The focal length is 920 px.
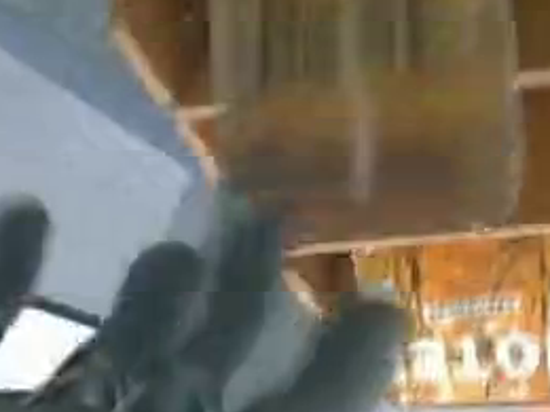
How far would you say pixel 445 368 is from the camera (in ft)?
0.718

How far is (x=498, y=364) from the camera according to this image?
21.4cm

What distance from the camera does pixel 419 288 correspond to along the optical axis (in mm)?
221

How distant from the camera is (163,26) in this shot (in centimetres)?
18.9

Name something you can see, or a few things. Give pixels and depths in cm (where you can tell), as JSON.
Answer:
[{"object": "printed card", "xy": [474, 322], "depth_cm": 21.7}, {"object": "blurred card", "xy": [369, 75]}]
